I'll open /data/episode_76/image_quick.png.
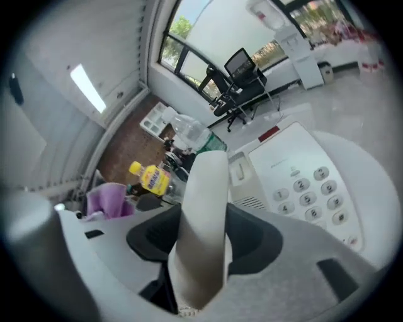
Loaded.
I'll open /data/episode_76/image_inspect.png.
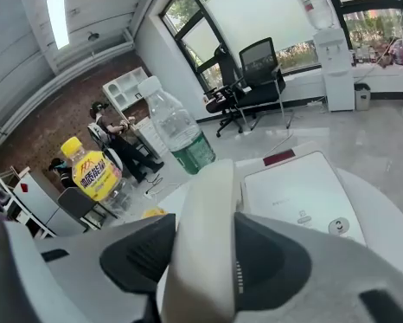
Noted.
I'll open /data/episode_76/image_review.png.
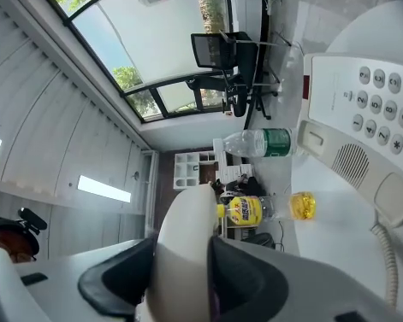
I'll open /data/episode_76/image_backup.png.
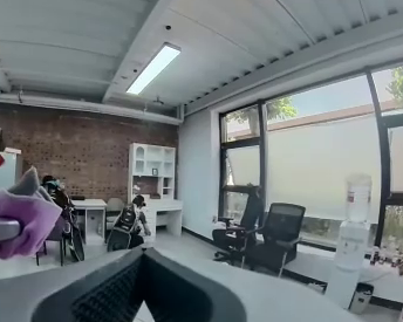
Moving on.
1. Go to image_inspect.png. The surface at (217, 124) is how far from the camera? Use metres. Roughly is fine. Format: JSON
{"result_m": 2.4}
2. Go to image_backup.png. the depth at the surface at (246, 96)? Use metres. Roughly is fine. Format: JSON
{"result_m": 3.0}
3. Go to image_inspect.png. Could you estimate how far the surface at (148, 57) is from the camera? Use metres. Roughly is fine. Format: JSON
{"result_m": 2.5}
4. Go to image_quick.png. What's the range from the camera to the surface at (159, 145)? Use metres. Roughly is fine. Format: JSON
{"result_m": 3.0}
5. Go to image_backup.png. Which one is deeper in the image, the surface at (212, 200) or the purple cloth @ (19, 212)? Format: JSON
{"result": "surface at (212, 200)"}
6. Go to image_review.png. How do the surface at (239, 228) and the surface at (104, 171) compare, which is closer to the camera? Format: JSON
{"result": "surface at (104, 171)"}
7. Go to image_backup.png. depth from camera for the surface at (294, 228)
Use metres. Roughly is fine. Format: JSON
{"result_m": 2.0}
